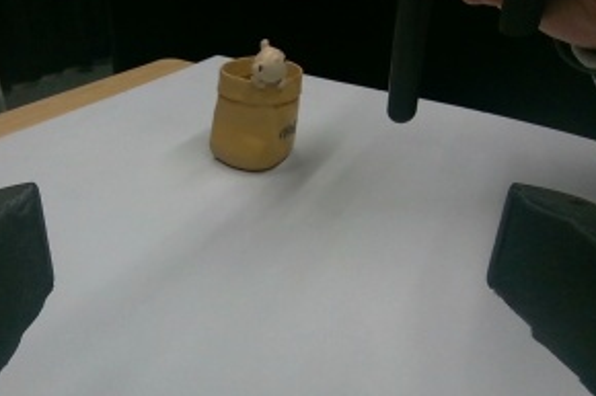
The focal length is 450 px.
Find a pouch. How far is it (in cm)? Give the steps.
Position in the image: (255, 113)
Edges: (216, 109), (295, 120)
Apparent size = sqrt((295 - 216)^2 + (120 - 109)^2) = 80 px
Actual size: about 6.8 cm
Distance from the camera = focal length * actual size / apparent size = 450 * 6.8 / 80 = 38.2 cm
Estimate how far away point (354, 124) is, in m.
0.49
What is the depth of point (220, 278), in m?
0.28
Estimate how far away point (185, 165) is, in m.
0.40
